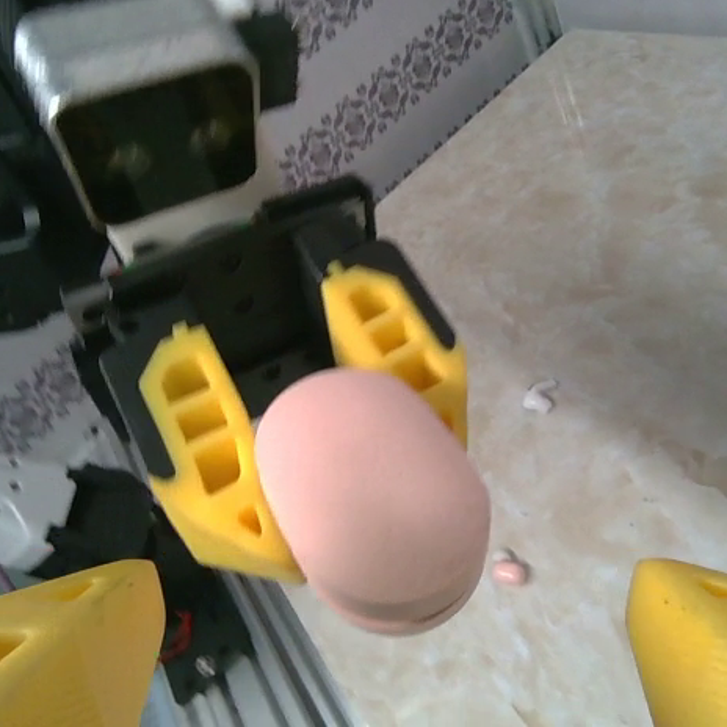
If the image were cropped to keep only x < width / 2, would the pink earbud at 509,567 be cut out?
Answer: Yes
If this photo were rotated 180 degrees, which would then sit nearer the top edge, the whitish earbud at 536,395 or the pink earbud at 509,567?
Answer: The pink earbud
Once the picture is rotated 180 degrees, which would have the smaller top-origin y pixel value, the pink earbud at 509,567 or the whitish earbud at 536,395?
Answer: The pink earbud
